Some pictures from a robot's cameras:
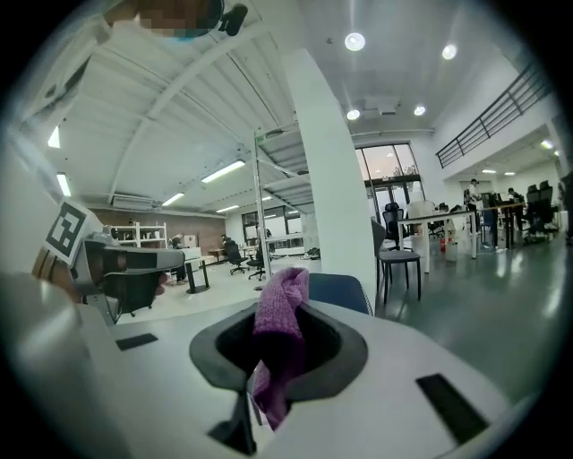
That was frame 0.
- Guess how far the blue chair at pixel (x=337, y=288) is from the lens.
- 52 centimetres.
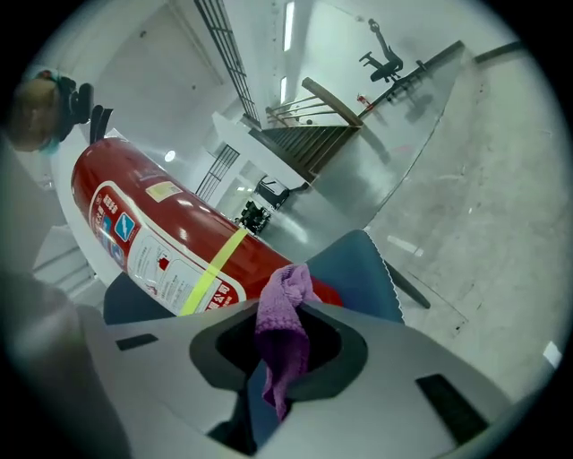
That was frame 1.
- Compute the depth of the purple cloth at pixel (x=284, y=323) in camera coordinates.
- 7 centimetres.
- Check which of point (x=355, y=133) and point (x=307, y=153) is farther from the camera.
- Point (x=307, y=153).
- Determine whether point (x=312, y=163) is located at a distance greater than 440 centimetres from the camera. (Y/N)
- N.
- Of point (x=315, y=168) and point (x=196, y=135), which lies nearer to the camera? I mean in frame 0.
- Point (x=315, y=168).
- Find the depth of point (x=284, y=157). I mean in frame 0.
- 134 centimetres.
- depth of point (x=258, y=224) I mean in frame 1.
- 446 centimetres.
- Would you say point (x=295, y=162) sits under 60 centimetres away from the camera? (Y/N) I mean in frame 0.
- N.
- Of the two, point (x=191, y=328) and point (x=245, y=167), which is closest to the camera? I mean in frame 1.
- Point (x=191, y=328).
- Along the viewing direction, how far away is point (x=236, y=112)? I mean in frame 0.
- 159 centimetres.
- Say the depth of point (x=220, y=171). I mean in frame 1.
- 526 centimetres.
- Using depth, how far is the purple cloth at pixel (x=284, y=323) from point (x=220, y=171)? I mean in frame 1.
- 644 centimetres.
